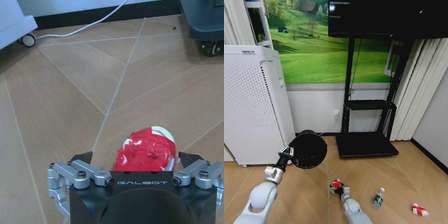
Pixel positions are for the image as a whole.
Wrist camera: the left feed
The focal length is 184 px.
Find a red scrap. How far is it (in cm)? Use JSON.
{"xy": [145, 152], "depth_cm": 21.3}
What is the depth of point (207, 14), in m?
0.402
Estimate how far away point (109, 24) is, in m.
0.783
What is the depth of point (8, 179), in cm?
25.4
